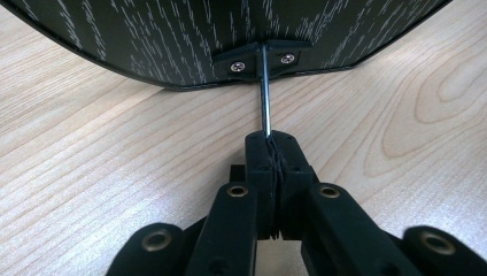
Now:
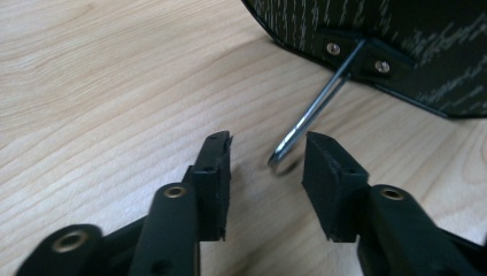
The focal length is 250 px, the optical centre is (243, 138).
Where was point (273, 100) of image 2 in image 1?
[181, 115]
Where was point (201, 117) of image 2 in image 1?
[105, 141]
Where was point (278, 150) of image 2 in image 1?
moved
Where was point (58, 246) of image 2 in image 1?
on the gripper
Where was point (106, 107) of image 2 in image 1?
[2, 142]
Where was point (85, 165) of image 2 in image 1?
out of view
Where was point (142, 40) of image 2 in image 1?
[50, 67]
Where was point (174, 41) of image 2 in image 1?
[83, 65]
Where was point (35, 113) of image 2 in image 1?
out of view
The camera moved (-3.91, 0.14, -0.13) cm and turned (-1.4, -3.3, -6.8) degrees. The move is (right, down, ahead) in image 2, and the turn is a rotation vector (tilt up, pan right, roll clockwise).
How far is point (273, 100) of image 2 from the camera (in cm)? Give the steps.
Match in image 1: (181, 115)
Lens distortion: small
Without the rotation = (181, 115) rotated by (1.4, 3.3, 6.8) degrees = (199, 103)
Parallax in x = 199 − 273 = -74 px
Pixels from centre = 199 − 243 = -44 px
Depth = (focal length × move right − pixels from centre × move ahead) / parallax = (250 × (-3.91) − (-44) × (-0.13)) / (-74) = (-977.5 − 5.72) / (-74) = -983.22 / (-74) = 13.3 cm
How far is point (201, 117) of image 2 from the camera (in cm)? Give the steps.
Match in image 1: (105, 141)
Lens distortion: small
Without the rotation = (105, 141) rotated by (1.4, 3.3, 6.8) degrees = (124, 120)
Parallax in x = 124 − 201 = -77 px
Pixels from centre = 124 − 243 = -119 px
Depth = (focal length × move right − pixels from centre × move ahead) / parallax = (250 × (-3.91) − (-119) × (-0.13)) / (-77) = (-977.5 − 15.47) / (-77) = -992.97 / (-77) = 12.9 cm
